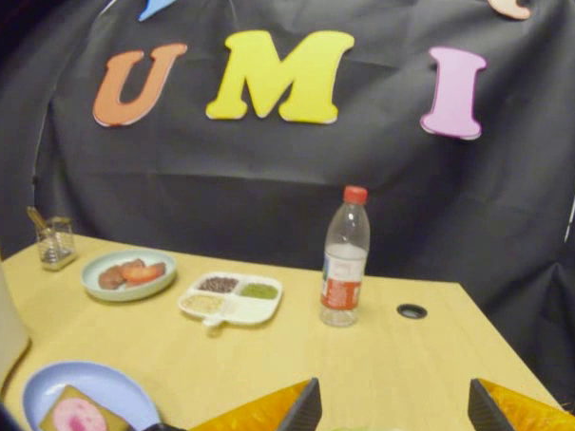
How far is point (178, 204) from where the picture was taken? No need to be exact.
It's about 32 in away.
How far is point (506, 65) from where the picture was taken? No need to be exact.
It's about 23 in away.
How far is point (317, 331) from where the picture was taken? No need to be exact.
It's about 17 in away.
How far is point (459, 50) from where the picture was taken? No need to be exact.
It's about 25 in away.
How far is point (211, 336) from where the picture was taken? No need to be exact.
It's about 16 in away.
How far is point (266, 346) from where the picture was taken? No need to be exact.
It's about 15 in away.
